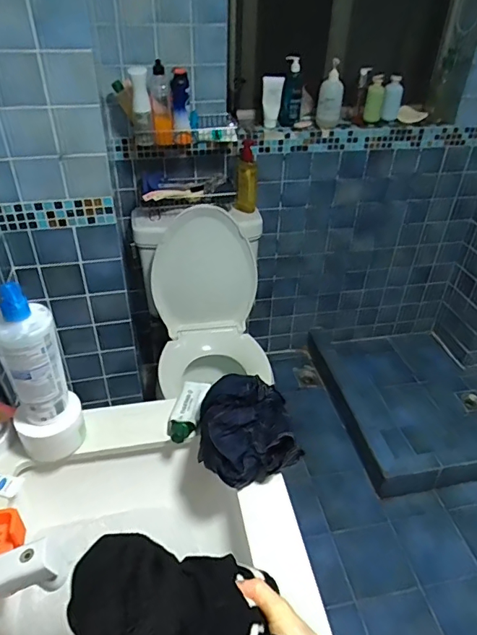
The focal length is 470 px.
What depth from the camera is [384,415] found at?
179.3 cm

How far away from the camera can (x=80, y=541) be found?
27.50 inches

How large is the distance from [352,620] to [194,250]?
3.747 ft

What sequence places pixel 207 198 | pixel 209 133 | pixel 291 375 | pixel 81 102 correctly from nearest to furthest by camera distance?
pixel 81 102 → pixel 209 133 → pixel 207 198 → pixel 291 375

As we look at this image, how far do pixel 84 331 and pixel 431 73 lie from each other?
1420 mm

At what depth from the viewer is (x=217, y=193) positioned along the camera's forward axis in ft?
4.942

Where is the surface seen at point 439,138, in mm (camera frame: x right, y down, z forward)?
(704, -629, 1641)

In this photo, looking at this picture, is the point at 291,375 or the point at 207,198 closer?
the point at 207,198

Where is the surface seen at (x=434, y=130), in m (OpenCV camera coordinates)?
(0.684, -0.654, 1.634)

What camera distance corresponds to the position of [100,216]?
1119 mm

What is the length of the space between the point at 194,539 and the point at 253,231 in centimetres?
112.3

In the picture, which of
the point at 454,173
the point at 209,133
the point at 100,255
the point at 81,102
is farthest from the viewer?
the point at 454,173

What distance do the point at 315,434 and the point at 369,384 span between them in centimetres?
34.6

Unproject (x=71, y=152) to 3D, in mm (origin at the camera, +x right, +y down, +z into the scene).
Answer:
(-361, -357, 1013)

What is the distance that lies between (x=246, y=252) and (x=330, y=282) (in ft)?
1.862

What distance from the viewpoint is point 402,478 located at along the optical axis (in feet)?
4.990

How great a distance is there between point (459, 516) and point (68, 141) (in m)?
1.567

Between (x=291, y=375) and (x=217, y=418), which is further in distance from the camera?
(x=291, y=375)

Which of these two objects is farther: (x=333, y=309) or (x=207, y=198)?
(x=333, y=309)

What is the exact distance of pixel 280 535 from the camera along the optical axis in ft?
1.918

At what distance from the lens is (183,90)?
1277 millimetres

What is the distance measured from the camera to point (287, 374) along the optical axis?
195.6cm

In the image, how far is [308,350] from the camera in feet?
6.922
